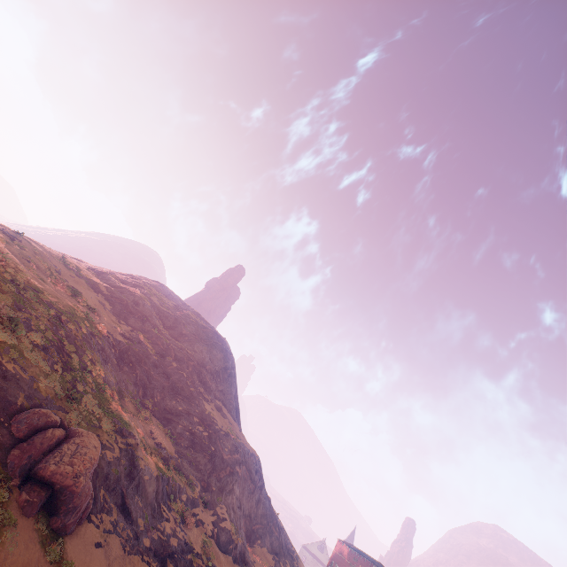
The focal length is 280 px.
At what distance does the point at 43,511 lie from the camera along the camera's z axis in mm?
12352

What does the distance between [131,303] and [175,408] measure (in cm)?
1681

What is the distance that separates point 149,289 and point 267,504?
39.8 m

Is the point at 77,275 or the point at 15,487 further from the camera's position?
the point at 77,275

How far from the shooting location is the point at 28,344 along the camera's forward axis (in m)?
17.0

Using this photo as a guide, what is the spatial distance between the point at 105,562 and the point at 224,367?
37910 millimetres

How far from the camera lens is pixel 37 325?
18797 mm

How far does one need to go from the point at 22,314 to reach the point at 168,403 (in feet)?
61.4

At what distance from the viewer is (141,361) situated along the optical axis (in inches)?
1282

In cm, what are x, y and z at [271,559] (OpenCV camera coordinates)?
(-141, 3246, 3334)

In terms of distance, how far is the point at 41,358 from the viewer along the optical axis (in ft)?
57.1

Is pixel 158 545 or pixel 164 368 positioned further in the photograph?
pixel 164 368

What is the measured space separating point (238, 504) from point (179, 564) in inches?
558

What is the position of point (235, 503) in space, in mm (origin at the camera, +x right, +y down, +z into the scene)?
(-5168, 23564, 30344)

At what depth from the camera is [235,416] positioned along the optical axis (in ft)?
158

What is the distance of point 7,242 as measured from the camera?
79.3 feet

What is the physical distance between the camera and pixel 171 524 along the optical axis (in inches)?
785

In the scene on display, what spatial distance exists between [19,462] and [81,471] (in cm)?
253

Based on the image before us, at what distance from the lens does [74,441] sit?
47.2ft

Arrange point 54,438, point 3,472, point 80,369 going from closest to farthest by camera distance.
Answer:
point 3,472
point 54,438
point 80,369

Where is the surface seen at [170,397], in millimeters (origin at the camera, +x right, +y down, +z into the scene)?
(-13260, 13365, 33281)

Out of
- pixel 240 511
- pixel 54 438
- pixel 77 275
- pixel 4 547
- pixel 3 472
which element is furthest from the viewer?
pixel 77 275

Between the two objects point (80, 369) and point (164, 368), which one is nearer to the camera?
point (80, 369)
